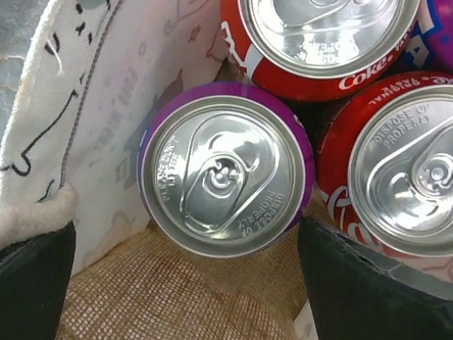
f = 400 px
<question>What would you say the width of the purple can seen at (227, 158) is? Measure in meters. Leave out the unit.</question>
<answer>0.058</answer>
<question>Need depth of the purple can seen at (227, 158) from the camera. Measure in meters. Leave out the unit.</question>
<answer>0.128</answer>
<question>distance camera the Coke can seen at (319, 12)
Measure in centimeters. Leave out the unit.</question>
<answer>12.0</answer>
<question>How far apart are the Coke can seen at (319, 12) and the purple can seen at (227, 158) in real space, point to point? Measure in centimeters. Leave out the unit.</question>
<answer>5.2</answer>
